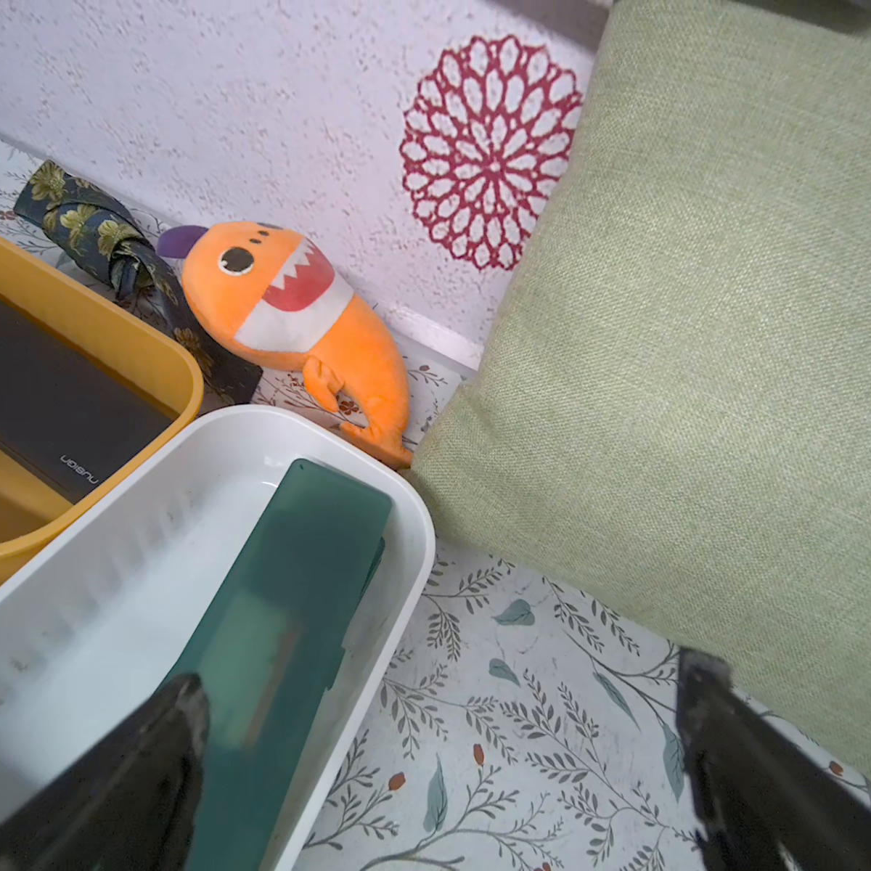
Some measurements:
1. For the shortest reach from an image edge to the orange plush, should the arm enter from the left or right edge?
left
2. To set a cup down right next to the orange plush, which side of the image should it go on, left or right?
left
